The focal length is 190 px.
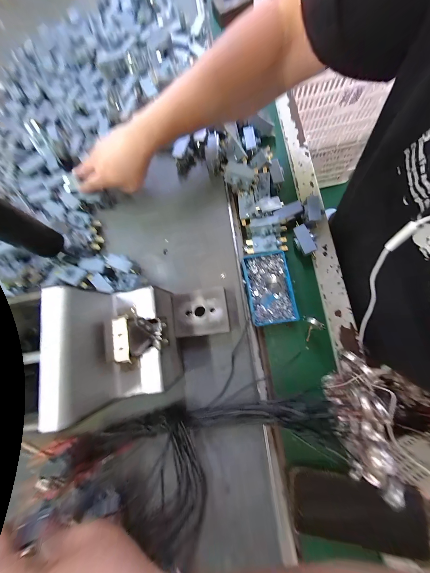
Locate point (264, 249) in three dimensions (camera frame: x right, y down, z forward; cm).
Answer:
(8.2, -6.2, 31.6)

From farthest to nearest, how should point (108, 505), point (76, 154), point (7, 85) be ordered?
point (7, 85), point (76, 154), point (108, 505)

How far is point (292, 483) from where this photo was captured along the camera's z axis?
0.940 feet

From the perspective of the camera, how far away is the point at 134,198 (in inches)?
13.88

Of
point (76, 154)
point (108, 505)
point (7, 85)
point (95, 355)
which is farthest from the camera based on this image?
point (7, 85)

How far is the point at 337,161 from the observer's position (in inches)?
35.38

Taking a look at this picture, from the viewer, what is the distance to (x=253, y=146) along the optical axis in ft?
1.160

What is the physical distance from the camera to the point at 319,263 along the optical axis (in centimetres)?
32.1

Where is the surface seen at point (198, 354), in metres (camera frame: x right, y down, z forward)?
(-0.026, 0.108, 0.300)

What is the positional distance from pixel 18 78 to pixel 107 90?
0.772 ft

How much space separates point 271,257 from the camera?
31.6cm

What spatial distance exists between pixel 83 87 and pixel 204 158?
0.299m

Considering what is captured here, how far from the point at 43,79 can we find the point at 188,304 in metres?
0.586

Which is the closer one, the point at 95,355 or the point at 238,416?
the point at 95,355

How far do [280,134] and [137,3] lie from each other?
1.372ft

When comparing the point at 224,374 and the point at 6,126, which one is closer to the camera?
the point at 224,374

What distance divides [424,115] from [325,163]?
2.888 ft

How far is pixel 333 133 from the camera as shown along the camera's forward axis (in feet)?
2.364

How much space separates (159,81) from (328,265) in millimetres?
426

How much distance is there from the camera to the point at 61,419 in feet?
0.532

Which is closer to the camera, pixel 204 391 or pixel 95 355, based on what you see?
pixel 95 355

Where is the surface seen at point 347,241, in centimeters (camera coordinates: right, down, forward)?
(21.4, -7.3, 30.6)

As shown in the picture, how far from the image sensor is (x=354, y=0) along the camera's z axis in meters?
0.160
